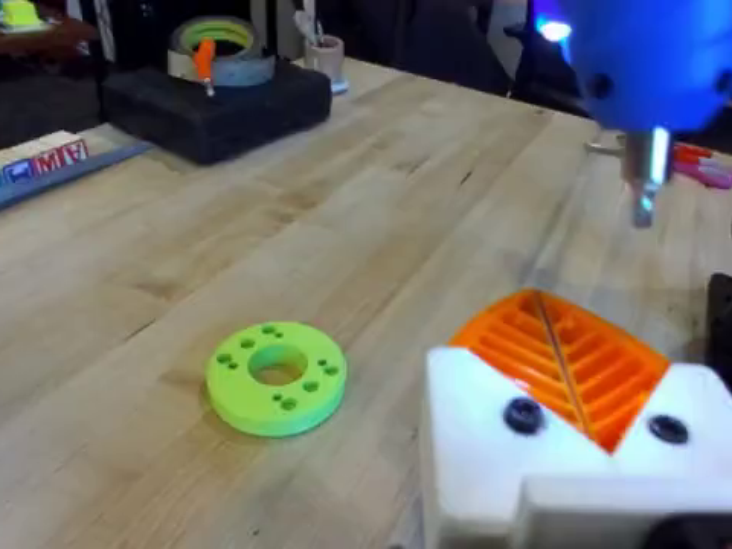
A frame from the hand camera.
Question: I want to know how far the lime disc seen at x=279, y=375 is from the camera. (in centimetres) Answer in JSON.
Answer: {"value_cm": 37.6}

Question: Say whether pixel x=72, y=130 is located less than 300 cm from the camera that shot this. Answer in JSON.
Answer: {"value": true}

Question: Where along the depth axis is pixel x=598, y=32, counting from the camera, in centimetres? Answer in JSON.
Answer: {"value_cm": 11.9}

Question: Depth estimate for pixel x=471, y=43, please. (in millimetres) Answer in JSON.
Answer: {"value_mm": 1867}

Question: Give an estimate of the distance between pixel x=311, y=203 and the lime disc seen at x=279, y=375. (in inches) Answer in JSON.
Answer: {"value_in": 9.9}

